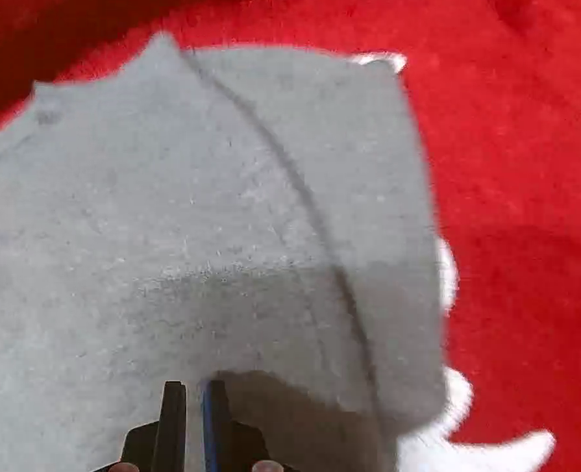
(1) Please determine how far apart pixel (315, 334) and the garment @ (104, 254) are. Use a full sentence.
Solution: From pixel (315, 334) to the garment @ (104, 254) it is 10.3 cm.
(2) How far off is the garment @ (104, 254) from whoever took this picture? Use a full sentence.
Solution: Looking through the camera, the garment @ (104, 254) is about 17.1 cm away.
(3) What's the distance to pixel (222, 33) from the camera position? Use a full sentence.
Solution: Pixel (222, 33) is at a depth of 20.7 cm.
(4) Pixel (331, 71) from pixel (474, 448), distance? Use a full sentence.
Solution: The distance separating pixel (331, 71) and pixel (474, 448) is roughly 18.0 cm.
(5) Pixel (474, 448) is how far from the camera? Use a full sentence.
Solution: The z-distance from the camera to pixel (474, 448) is 13.4 cm.
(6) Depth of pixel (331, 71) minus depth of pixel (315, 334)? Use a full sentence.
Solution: In this image, pixel (331, 71) is behind pixel (315, 334) by roughly 4.2 cm.
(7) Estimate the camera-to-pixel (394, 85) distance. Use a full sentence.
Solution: From the viewpoint of this photo, pixel (394, 85) is 18.6 cm away.
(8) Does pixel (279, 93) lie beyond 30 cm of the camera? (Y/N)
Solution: N.
